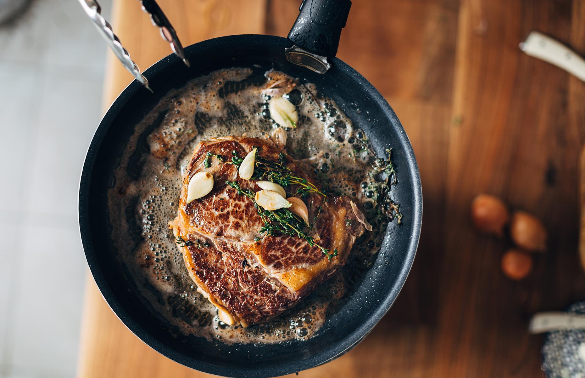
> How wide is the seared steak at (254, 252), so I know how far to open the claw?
13.2 cm
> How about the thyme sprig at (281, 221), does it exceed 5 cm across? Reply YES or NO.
NO
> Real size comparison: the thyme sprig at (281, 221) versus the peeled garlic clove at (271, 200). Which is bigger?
The thyme sprig
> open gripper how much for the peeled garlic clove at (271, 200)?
1.5 cm
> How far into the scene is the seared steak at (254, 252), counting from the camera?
46.5 cm
